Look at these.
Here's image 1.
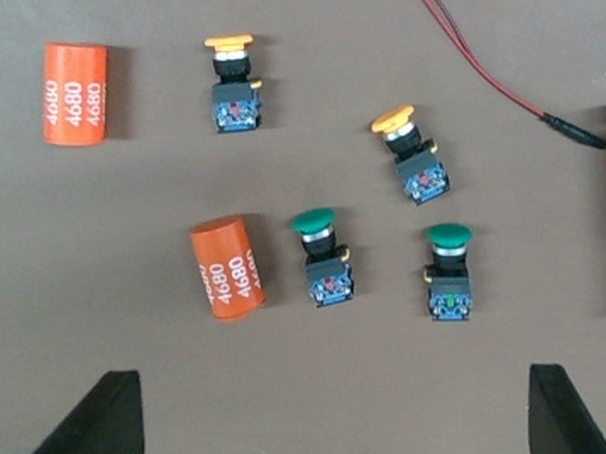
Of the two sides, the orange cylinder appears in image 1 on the left.
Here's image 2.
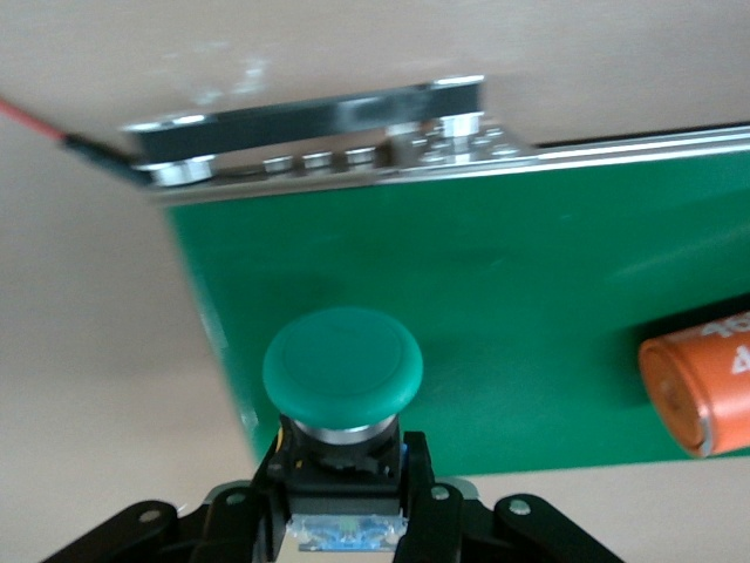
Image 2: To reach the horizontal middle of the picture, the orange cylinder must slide left.
